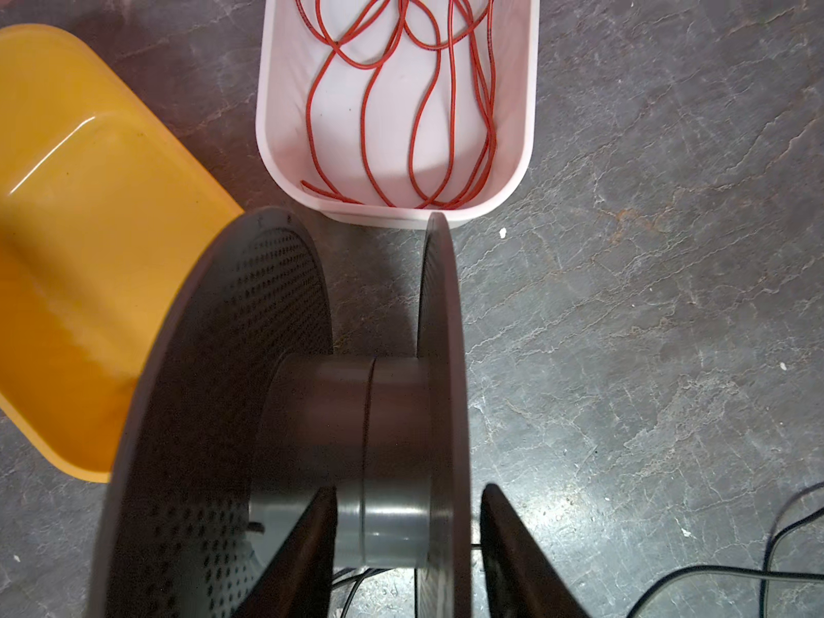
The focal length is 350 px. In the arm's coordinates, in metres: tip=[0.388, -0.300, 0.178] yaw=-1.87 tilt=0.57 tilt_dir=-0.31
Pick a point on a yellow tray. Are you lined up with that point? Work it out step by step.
Yellow tray: pixel (51, 241)
Going straight down, the gripper lands at: (402, 405)
Offset right in the image ≈ -0.262 m
Offset up in the image ≈ 0.115 m
Image right, in the arm's axes = (cos(yaw), sin(yaw)) = (cos(-1.87), sin(-1.87)) = (-0.295, -0.956)
Image up, in the arm's axes = (-sin(yaw), cos(yaw)) = (0.956, -0.295)
Move = offset right × image right + offset up × image up = -0.262 × (-0.295, -0.956) + 0.115 × (0.956, -0.295) = (0.187, 0.217) m
New position = tip + move = (0.388, -0.300) + (0.187, 0.217) = (0.575, -0.083) m
Length of the move = √(0.187² + 0.217²) = 0.286 m
Lined up (within 0.02 m)? 0.286 ≥ 0.02, so no
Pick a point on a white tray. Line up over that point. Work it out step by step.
White tray: pixel (399, 217)
Going straight down, the gripper lands at: (402, 405)
Offset right in the image ≈ -0.001 m
Offset up in the image ≈ 0.111 m
Image right, in the arm's axes = (cos(yaw), sin(yaw)) = (cos(-1.87), sin(-1.87)) = (-0.295, -0.956)
Image up, in the arm's axes = (-sin(yaw), cos(yaw)) = (0.956, -0.295)
Move = offset right × image right + offset up × image up = -0.001 × (-0.295, -0.956) + 0.111 × (0.956, -0.295) = (0.106, -0.032) m
New position = tip + move = (0.388, -0.300) + (0.106, -0.032) = (0.494, -0.332) m
Length of the move = √(0.106² + (-0.032)²) = 0.111 m
Lined up before the move (within 0.02 m)? 0.111 ≥ 0.02, so no
